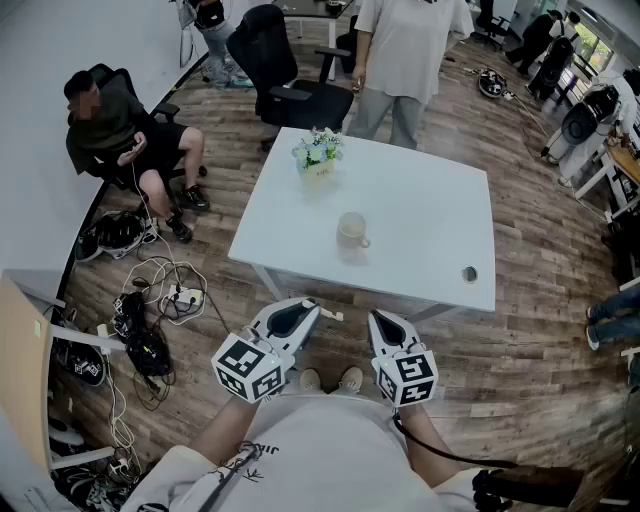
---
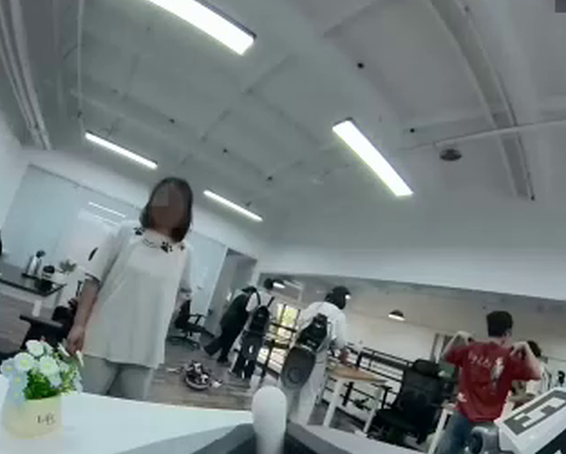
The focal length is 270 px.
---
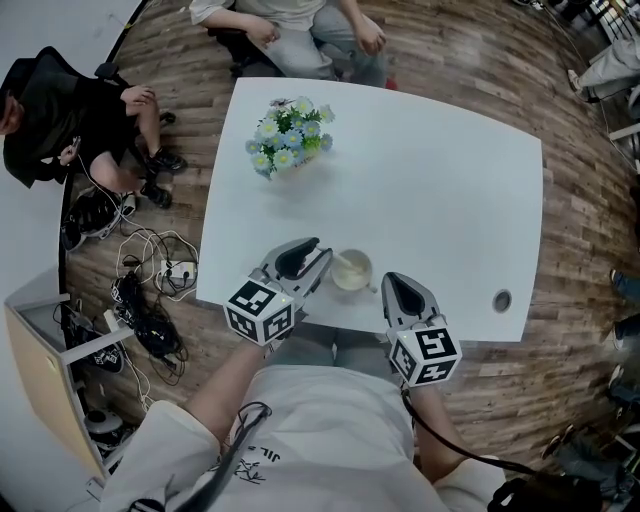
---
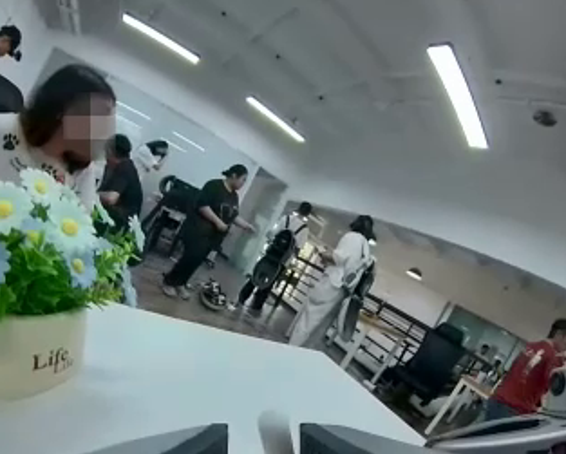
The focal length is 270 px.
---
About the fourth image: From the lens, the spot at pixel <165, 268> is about 3.5 meters away.
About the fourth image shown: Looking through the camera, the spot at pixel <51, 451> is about 0.1 meters away.
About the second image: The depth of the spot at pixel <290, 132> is 4.3 meters.
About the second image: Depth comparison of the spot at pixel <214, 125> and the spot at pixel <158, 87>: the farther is the spot at pixel <214, 125>.
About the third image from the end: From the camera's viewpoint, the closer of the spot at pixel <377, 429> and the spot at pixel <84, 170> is the spot at pixel <377, 429>.
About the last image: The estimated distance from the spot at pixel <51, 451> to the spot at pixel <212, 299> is 3.0 meters.
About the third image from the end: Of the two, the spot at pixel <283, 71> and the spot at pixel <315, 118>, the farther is the spot at pixel <315, 118>.
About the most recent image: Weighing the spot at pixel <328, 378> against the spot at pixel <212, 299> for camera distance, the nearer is the spot at pixel <328, 378>.
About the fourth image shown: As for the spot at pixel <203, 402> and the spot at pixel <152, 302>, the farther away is the spot at pixel <152, 302>.
